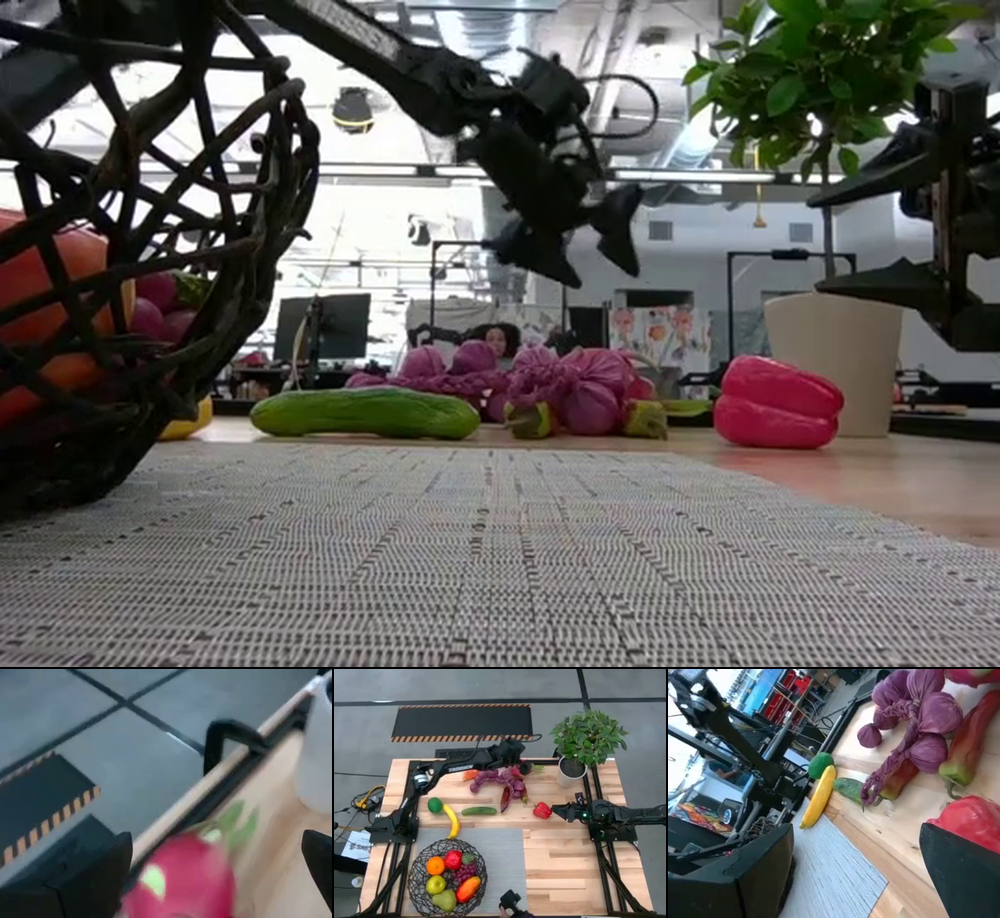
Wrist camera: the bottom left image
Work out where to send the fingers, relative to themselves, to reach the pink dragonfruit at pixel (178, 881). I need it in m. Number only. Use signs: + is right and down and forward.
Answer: -0.023, 0.065, 0.053
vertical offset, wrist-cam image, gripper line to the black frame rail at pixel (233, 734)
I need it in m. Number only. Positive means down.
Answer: -0.030
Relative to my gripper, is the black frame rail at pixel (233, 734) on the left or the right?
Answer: right
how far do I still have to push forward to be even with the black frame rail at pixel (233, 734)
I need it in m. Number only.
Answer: 0.274
